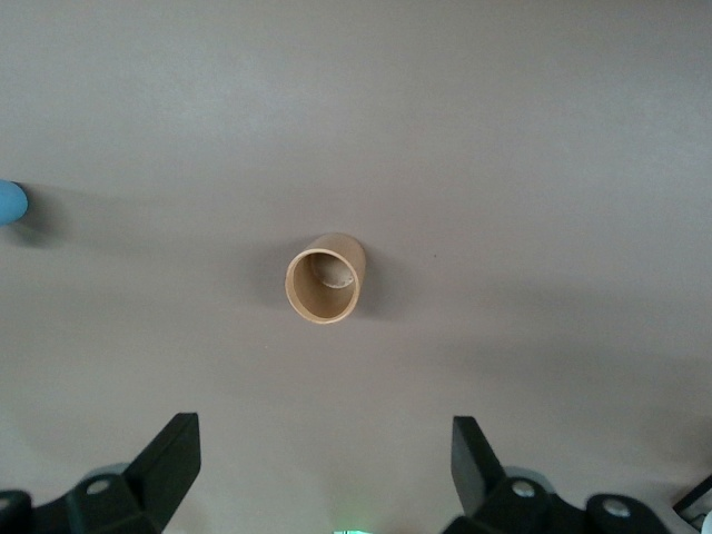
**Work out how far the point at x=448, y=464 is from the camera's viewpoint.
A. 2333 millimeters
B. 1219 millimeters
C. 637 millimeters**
C. 637 millimeters

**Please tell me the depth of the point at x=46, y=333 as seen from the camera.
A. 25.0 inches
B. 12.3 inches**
A. 25.0 inches

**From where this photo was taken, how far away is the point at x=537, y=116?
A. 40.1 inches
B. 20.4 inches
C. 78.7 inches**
B. 20.4 inches

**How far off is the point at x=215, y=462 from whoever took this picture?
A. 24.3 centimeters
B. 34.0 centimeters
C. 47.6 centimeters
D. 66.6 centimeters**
D. 66.6 centimeters

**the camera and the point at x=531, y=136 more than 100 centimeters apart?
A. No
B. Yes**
A. No

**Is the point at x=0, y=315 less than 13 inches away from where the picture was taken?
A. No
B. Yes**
A. No

